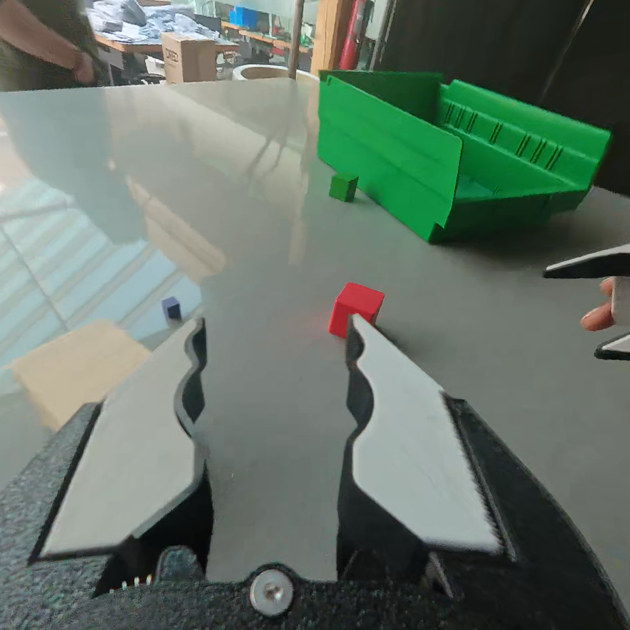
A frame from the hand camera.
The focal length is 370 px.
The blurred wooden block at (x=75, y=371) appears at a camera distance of 6.3 in.
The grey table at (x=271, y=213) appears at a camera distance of 16.7 in.
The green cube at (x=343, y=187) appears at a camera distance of 18.4 in.
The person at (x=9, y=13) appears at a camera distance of 29.0 in.
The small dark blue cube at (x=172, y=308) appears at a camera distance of 10.5 in.
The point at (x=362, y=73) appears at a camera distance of 22.1 in.
